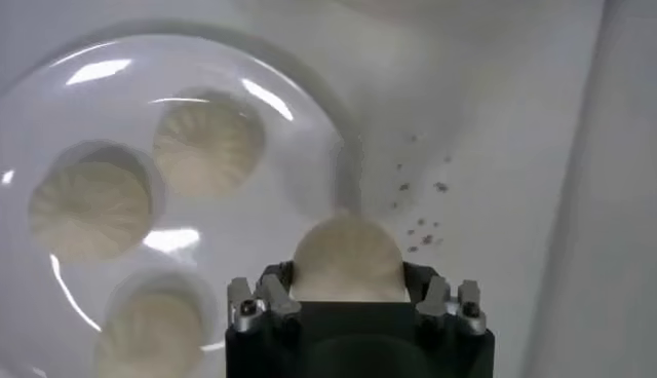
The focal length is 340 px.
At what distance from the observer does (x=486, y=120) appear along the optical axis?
13.90 inches

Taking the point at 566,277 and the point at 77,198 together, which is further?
the point at 566,277

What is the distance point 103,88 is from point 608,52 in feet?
1.639

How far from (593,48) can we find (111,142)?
0.497 meters

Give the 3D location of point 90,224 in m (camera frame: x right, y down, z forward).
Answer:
(-0.177, 0.023, 0.248)

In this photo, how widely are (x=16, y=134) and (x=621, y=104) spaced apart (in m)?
0.547

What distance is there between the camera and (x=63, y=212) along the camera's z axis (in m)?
0.242

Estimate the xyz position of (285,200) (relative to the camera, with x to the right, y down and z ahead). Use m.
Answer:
(-0.042, 0.007, 0.310)

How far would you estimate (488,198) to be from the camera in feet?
1.170

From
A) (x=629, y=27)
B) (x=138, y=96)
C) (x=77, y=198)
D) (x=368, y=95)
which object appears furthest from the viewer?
(x=629, y=27)

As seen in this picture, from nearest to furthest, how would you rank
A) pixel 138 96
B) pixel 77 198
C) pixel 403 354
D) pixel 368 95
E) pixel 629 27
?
pixel 403 354, pixel 77 198, pixel 138 96, pixel 368 95, pixel 629 27

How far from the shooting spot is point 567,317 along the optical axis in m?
0.354

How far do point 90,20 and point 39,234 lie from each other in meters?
0.177

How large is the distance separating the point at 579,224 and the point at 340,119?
277 mm

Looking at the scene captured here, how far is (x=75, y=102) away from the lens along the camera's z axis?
0.264 meters

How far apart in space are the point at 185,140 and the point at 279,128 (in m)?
0.078

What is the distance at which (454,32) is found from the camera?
1.125 feet

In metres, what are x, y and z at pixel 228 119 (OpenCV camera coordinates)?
(-0.088, -0.062, 0.288)

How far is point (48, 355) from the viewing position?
0.276 metres

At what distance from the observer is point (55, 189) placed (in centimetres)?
24.5

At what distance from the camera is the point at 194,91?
0.285 metres

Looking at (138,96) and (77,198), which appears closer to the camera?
(77,198)

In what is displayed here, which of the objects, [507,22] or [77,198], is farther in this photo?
[507,22]
